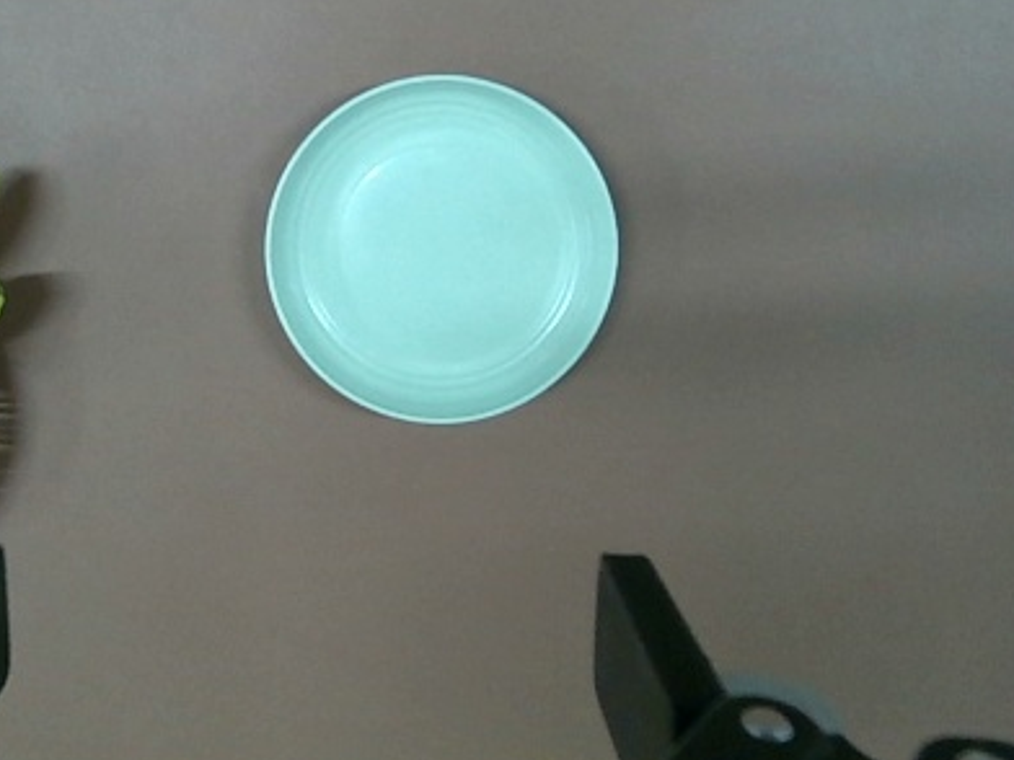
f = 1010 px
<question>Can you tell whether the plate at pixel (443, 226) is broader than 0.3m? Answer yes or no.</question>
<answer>No</answer>
